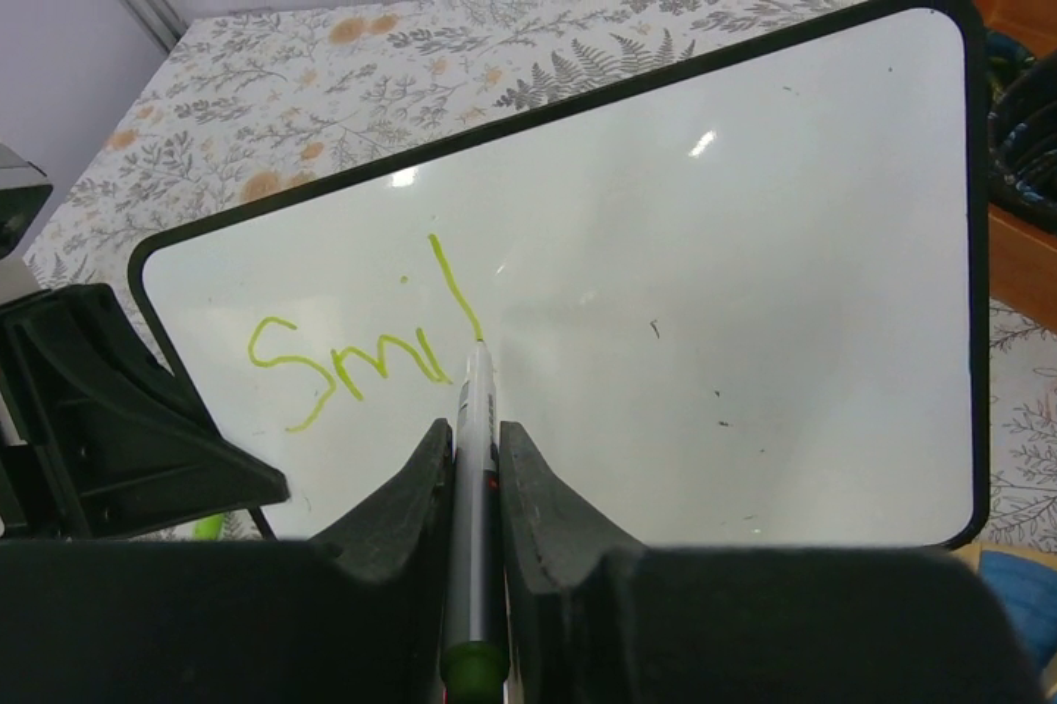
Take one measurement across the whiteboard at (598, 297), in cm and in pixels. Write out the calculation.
Physical size ≈ 30.0 cm
Edges: (155, 328), (972, 272)
Apparent size = √((972 − 155)² + (328 − 272)²) = 819 px
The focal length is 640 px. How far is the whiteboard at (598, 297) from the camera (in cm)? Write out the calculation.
Distance = focal length × physical size ÷ apparent size = 640 × 30.0 ÷ 819 = 23.4 cm
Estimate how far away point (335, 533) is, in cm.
8.4
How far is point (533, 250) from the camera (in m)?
0.22
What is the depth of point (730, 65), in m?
0.19
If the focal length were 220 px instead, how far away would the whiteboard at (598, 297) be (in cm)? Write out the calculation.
Distance = focal length × physical size ÷ apparent size = 220 × 30.0 ÷ 819 = 8.1 cm
